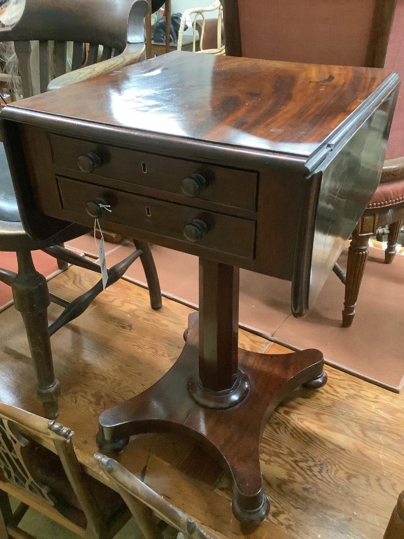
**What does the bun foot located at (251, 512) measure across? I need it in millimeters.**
About 70 millimeters

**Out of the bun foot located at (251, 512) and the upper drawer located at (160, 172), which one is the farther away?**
The bun foot

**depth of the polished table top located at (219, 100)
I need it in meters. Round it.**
About 1.24 meters

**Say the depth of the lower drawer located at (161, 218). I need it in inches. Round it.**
About 47 inches

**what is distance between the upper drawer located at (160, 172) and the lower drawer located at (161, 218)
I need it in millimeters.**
About 83 millimeters

